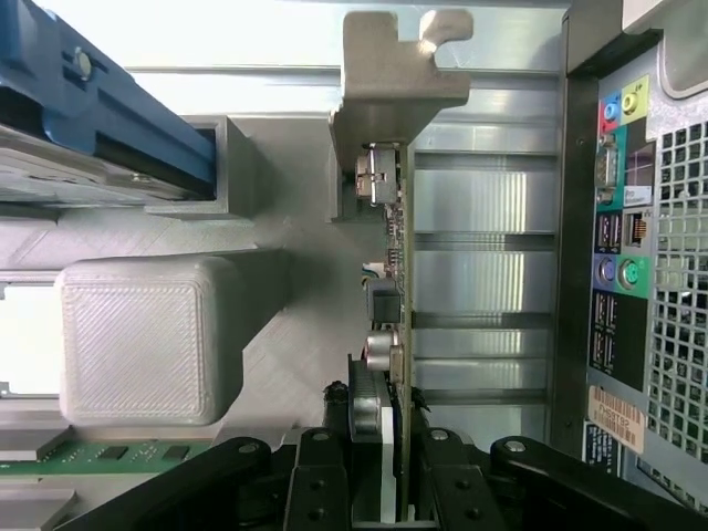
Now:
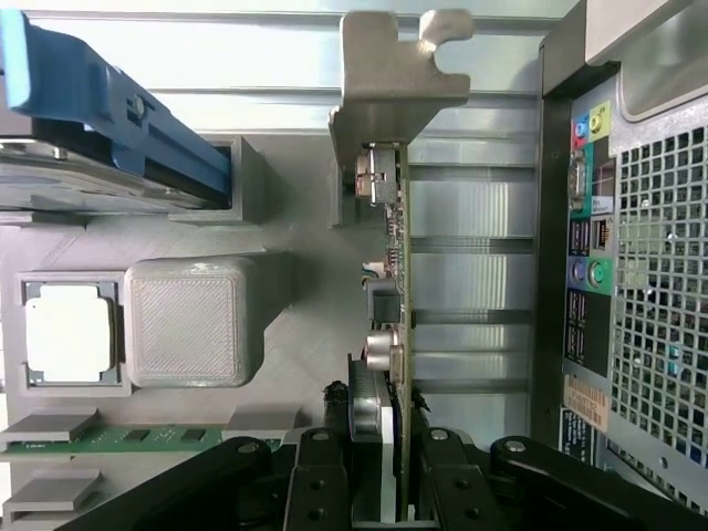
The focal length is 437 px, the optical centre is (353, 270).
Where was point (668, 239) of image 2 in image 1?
out of view
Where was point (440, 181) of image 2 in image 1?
[450, 171]
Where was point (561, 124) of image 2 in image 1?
[587, 106]
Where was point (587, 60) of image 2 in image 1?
[625, 27]
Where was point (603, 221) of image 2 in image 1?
[638, 214]
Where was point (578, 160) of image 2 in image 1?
[607, 146]
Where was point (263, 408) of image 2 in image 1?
[255, 422]
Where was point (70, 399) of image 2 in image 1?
[40, 412]
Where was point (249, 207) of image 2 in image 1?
[237, 198]
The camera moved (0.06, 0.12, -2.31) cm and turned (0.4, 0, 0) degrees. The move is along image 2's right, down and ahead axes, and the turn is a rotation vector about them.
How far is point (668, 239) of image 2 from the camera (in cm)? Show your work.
Same point in image 1: out of view, so can't triangulate
Depth ≈ 15.4 cm
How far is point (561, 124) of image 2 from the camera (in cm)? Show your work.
Same point in image 1: (587, 106)
Lens distortion: small
Corrected for the turn = (587, 106) rotated by (-0.4, 0, 0) degrees = (586, 109)
Parallax in x = 586 - 561 = 25 px
Pixels from centre = 586 - 353 = 233 px
Depth = (focal length × move right - pixels from centre × move ahead) / parallax = (437 × 0.06 - 233 × (-2.31)) / 25 = (26.22 - (-538.23)) / 25 = 564.45 / 25 = 22.6 cm
